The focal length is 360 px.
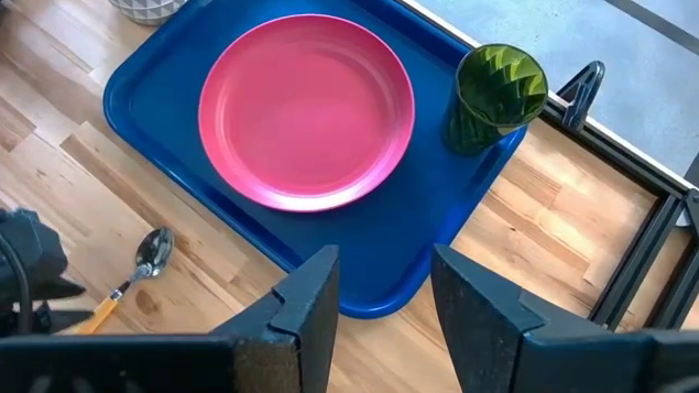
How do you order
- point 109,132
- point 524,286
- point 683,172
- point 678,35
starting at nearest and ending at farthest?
point 524,286, point 109,132, point 683,172, point 678,35

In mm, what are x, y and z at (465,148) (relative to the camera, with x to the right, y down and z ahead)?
(134, -56, 411)

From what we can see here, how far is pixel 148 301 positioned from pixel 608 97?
1.70 meters

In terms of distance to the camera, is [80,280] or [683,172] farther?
[683,172]

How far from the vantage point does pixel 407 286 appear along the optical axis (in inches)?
15.39

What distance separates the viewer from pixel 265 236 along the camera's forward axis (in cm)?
41.4

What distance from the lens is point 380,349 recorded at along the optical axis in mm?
393

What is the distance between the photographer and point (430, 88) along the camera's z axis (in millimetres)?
466

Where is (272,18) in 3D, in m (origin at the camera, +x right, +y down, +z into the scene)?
(-0.106, -0.245, 0.492)

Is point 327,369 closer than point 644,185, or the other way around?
point 327,369

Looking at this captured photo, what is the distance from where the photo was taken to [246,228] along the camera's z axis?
0.41 m

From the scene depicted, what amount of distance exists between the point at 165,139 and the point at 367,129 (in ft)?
0.83

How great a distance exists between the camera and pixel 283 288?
0.07m

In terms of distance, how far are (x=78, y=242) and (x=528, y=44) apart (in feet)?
5.39

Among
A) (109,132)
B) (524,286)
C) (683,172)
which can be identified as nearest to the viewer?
(524,286)

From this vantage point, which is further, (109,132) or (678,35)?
(678,35)

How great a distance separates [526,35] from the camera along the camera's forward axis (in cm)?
147.8

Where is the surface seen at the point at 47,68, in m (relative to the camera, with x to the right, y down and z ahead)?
(-0.400, -0.169, 0.477)

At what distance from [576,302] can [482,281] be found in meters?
0.41

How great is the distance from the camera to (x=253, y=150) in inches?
17.06

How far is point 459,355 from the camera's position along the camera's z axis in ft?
0.28

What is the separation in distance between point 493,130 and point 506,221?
135 mm

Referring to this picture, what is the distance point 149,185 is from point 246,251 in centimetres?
14.8
